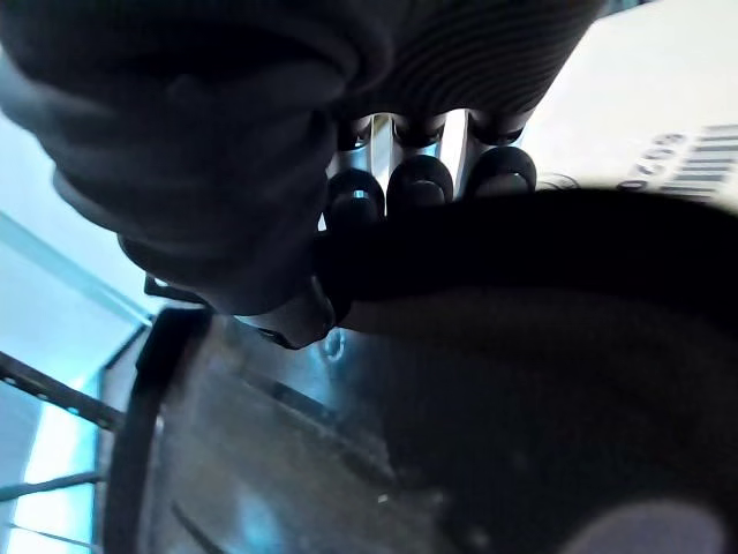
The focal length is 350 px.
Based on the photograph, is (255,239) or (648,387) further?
(648,387)

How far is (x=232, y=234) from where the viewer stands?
6.6 cm

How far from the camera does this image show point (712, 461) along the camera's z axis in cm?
9.7

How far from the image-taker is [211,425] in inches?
7.49

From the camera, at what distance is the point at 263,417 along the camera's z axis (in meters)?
0.170

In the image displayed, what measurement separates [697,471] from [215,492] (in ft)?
0.635

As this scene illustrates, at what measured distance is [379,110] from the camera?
0.237ft

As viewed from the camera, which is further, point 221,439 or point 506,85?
point 221,439

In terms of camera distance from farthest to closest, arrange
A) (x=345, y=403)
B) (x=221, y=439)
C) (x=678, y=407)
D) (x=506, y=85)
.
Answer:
(x=221, y=439) > (x=345, y=403) > (x=678, y=407) > (x=506, y=85)

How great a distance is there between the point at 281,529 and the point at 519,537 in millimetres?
97

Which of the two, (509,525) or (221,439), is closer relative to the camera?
(509,525)

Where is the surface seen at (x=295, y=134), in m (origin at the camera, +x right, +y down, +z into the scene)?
(-0.011, -0.026, 0.059)

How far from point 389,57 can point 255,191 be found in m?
0.030

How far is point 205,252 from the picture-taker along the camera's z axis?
69 millimetres

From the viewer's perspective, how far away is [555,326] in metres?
0.117

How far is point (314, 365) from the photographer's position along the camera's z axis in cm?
15.6

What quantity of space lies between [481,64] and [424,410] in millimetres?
112

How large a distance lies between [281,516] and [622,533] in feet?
0.414

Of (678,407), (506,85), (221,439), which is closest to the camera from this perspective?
(506,85)

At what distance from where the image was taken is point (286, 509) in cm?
15.4

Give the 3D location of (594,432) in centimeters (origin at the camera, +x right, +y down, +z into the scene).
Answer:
(7.3, 4.5, 11.0)

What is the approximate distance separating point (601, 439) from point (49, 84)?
148 millimetres

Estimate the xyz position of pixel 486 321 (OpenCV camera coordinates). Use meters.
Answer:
(0.044, 0.011, 0.124)
